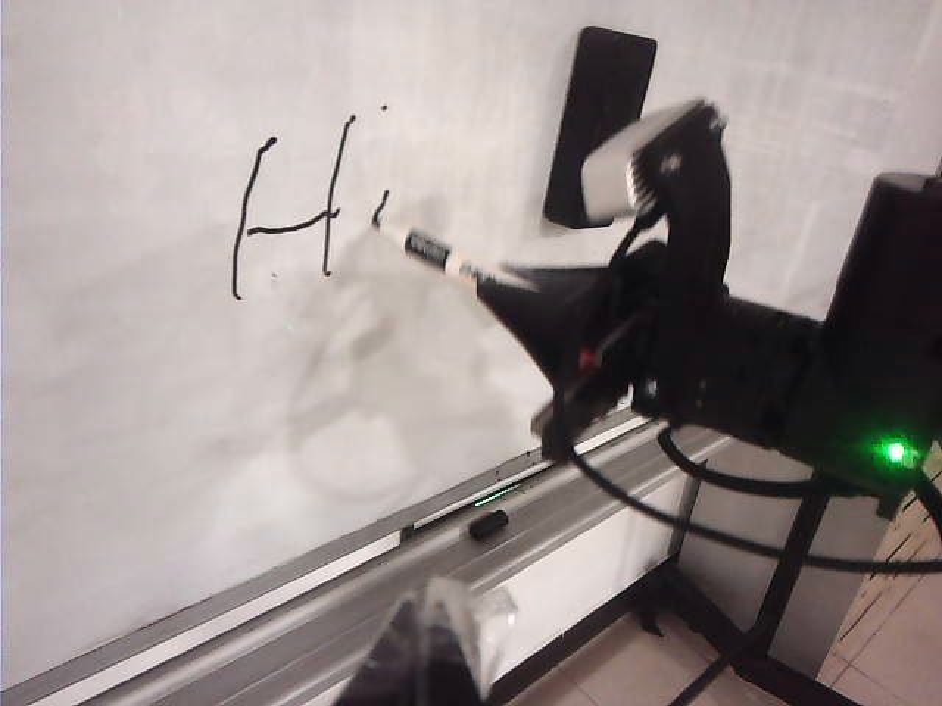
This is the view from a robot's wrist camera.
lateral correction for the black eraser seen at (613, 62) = Right.
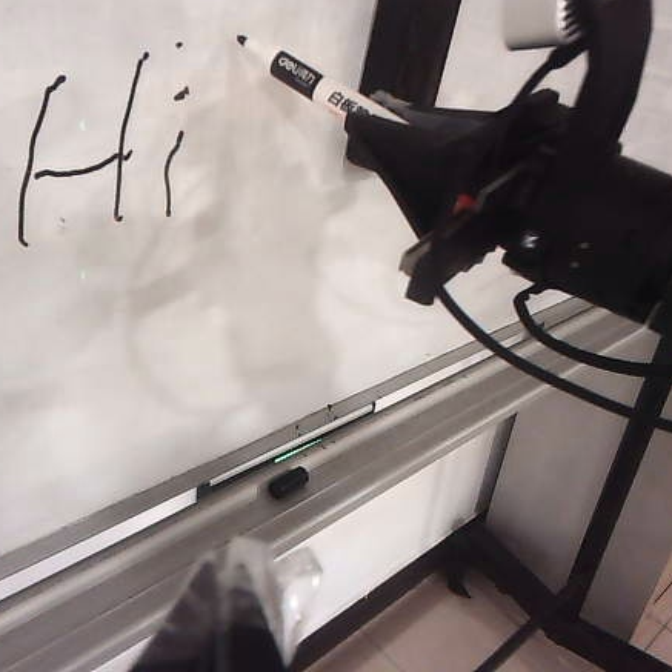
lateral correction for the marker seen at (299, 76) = Right.
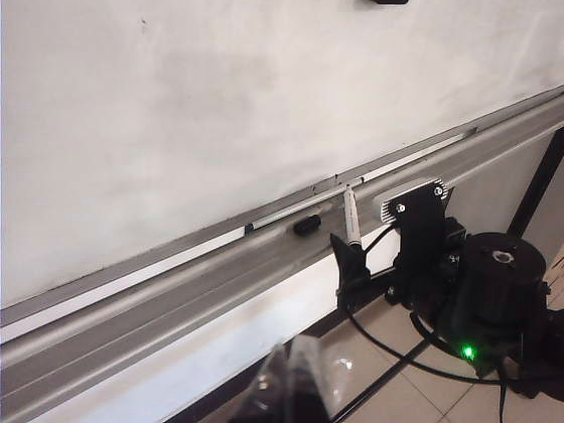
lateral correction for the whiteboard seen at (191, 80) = Left.
